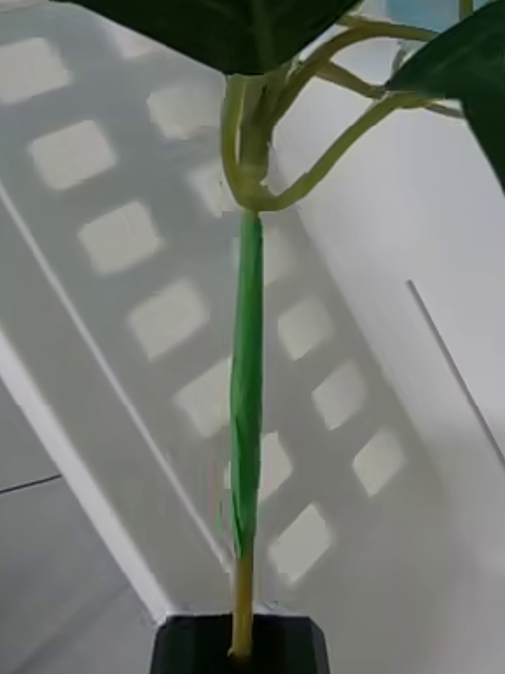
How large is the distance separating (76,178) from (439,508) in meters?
0.158

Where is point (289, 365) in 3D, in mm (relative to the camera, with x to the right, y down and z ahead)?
(11, 8, 207)

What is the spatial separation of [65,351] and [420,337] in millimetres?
108

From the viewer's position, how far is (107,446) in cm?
17.4

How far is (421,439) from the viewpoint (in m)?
0.231

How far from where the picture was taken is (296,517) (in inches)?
7.94

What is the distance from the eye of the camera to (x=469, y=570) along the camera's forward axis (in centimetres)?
23.6

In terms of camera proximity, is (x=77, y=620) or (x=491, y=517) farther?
(x=77, y=620)

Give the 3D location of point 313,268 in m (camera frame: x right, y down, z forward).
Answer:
(0.019, -0.022, 0.216)

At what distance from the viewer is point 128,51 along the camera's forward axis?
0.189 metres

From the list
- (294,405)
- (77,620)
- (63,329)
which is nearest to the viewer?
(63,329)

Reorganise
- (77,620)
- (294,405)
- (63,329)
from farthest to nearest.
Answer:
1. (77,620)
2. (294,405)
3. (63,329)

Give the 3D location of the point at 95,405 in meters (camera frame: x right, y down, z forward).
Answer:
(-0.039, 0.017, 0.173)

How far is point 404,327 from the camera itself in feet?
0.705

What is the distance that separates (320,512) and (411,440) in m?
0.043

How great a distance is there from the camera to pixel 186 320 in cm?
18.9

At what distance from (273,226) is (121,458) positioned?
83mm

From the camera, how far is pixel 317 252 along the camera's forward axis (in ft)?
0.712

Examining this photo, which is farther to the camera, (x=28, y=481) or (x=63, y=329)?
(x=28, y=481)

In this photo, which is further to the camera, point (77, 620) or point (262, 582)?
point (77, 620)

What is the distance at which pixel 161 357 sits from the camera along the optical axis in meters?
0.183

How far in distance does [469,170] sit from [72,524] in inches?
63.90
